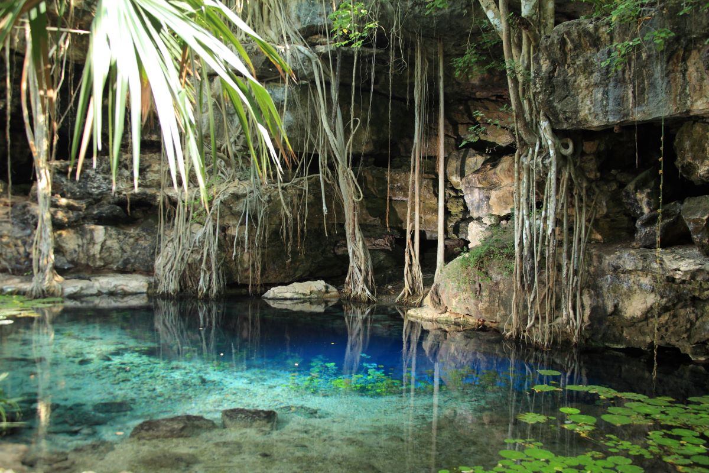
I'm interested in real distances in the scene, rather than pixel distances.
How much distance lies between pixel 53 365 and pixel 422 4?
17.6 feet

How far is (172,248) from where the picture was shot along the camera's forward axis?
8.03m

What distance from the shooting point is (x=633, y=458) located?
2549 millimetres

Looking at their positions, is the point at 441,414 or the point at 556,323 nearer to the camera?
the point at 441,414

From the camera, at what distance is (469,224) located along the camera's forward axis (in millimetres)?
8141

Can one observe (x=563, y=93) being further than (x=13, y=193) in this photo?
No

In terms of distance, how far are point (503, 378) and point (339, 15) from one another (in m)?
4.40

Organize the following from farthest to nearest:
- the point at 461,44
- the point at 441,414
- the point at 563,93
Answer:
the point at 461,44 > the point at 563,93 > the point at 441,414

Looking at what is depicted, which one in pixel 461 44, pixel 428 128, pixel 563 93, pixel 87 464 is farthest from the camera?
pixel 428 128

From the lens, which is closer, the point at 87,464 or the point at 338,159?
the point at 87,464

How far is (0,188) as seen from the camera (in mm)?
9328

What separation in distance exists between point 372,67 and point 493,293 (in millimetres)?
3491

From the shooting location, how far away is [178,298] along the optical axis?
790cm

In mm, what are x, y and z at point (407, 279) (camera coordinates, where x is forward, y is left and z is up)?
(7609, -734, -595)

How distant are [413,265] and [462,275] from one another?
4.94ft

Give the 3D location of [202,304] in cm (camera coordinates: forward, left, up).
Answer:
(759, 210, -94)

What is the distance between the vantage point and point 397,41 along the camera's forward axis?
24.2ft

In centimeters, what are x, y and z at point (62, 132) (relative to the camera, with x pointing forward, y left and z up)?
(995, 530, 188)

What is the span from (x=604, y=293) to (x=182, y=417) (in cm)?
381

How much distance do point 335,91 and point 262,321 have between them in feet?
10.8

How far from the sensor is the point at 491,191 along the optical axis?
7.76 metres

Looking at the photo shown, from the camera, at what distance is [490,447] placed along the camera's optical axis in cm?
275

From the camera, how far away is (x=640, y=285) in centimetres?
475
